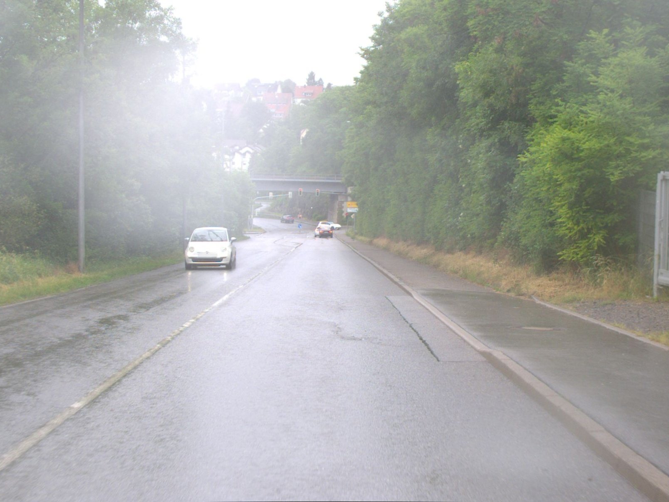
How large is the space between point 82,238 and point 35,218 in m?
7.13

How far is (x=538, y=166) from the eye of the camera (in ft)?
112

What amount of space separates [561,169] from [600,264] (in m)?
2.07

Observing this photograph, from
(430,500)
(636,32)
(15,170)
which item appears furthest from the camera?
(15,170)

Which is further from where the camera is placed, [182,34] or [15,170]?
[182,34]

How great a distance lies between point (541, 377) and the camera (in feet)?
43.3

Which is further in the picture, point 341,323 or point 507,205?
point 507,205

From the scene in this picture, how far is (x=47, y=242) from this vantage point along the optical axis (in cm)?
4160

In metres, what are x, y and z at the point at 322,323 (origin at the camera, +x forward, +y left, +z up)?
(21.42, 0.18, -1.07)

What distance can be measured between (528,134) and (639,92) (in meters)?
7.67

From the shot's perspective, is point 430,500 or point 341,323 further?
point 341,323

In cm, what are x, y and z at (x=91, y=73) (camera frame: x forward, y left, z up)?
(3929, 668, 483)

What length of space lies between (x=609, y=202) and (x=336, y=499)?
21.4 metres

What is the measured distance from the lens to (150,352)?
16488 mm

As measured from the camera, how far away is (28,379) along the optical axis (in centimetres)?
1380

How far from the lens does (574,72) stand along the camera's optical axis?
33.3 m

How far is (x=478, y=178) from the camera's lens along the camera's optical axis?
152 feet

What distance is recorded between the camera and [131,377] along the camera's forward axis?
14.0 meters

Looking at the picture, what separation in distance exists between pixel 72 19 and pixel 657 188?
85.1 ft

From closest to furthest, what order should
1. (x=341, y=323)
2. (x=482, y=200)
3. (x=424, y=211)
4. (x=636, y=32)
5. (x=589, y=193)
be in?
(x=341, y=323) → (x=589, y=193) → (x=636, y=32) → (x=482, y=200) → (x=424, y=211)

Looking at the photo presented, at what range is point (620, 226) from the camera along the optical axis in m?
29.2

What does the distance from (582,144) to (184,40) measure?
25278 millimetres

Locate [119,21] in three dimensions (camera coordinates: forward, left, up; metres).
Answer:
(49.04, 7.38, 7.83)
